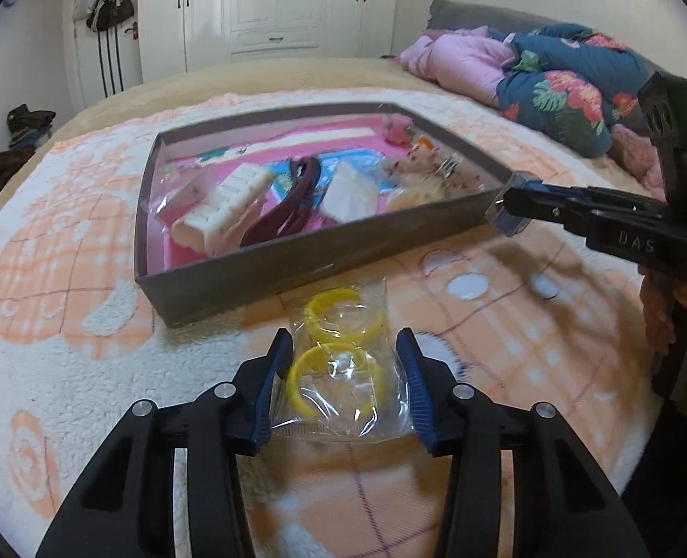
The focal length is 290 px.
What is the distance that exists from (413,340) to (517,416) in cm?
5.0

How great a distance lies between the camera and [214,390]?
75 mm

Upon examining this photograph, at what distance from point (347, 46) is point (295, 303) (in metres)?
2.903

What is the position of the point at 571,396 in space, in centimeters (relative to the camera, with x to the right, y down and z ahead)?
(12.3, 6.5, 11.0)

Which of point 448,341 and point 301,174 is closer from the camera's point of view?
point 448,341

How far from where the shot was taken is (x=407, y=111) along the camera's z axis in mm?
322

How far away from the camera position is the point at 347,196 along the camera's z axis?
19.0 centimetres

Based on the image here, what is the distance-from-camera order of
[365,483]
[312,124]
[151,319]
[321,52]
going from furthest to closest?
1. [321,52]
2. [312,124]
3. [151,319]
4. [365,483]

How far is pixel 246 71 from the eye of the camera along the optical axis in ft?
2.700

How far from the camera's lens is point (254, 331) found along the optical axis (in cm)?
13.6

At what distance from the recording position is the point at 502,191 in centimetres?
16.3

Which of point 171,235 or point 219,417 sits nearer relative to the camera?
point 219,417

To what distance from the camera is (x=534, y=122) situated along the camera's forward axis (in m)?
0.531

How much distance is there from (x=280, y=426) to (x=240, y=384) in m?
0.026

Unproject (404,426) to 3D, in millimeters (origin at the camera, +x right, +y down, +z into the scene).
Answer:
(24, 59, 102)

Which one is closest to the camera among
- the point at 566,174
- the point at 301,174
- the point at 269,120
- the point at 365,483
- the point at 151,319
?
the point at 365,483

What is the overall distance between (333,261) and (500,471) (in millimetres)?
131

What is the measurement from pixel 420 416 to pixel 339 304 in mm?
74

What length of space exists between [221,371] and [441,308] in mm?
118

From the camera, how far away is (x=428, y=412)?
0.073 meters

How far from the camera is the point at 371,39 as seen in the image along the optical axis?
206.7cm

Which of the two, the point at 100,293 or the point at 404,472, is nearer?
the point at 404,472

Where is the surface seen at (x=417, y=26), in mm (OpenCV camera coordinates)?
(669, -2259, 1778)
